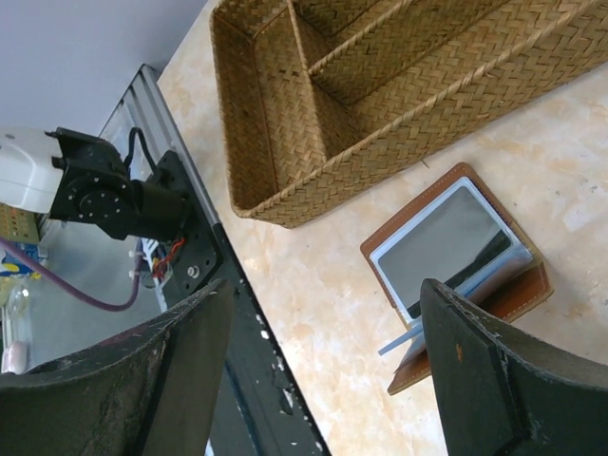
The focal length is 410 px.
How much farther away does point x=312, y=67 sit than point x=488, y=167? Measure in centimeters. ~4.1 centimeters.
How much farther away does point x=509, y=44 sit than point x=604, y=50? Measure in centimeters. ~5.5 centimeters.
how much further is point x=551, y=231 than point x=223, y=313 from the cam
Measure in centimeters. ~10.5 centimeters.
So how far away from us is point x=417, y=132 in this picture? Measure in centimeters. ~26.8 centimeters.
